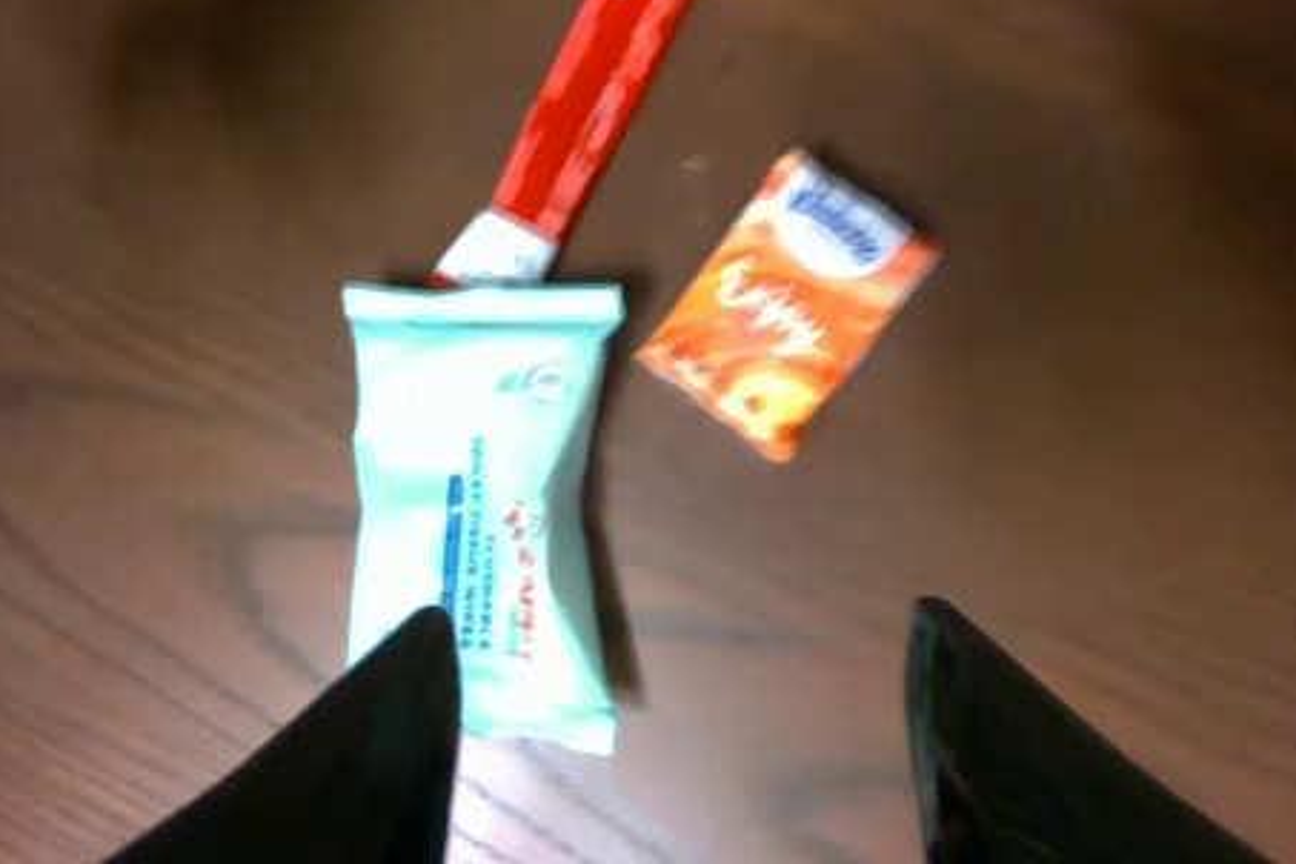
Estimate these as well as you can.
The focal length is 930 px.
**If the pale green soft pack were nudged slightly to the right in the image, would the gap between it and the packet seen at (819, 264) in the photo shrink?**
yes

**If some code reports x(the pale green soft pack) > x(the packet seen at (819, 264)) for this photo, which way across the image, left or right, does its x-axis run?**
left

